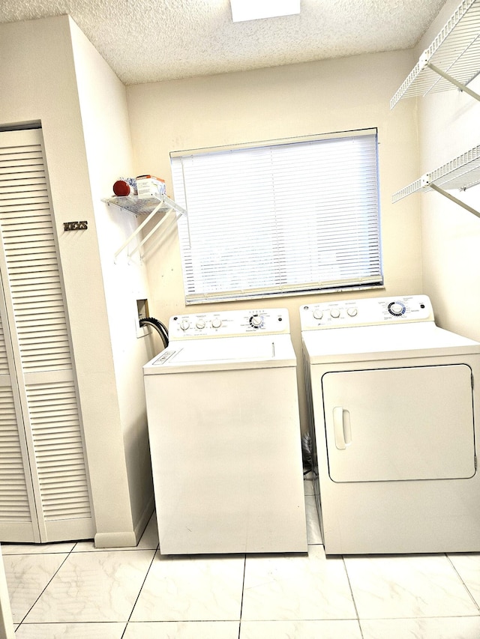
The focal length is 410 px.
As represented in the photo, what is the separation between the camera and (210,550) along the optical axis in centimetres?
191

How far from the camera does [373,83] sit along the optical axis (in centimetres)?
243

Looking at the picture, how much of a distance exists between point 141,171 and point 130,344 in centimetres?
114

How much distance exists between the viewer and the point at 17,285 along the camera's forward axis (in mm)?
1992

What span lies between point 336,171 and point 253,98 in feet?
2.20

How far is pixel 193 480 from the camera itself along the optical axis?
1.87 m

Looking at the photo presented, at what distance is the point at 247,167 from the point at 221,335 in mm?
1080

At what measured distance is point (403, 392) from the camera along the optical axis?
173 cm

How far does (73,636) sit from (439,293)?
2336 millimetres

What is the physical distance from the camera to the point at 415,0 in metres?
1.92

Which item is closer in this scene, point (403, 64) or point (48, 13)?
point (48, 13)

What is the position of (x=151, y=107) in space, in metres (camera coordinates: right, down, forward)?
(-0.55, -1.31, 2.54)

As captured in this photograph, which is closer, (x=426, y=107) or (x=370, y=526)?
(x=370, y=526)

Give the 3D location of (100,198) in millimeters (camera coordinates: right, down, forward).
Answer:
(-683, -589, 1999)

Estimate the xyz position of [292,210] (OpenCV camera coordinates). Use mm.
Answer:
(335, -694, 2596)

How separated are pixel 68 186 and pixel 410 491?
2.05 m

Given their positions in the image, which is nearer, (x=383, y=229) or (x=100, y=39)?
(x=100, y=39)

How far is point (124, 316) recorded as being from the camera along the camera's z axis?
7.22 feet

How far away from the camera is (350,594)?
5.32 ft

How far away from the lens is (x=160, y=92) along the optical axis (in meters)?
2.52

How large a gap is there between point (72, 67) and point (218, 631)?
2402mm
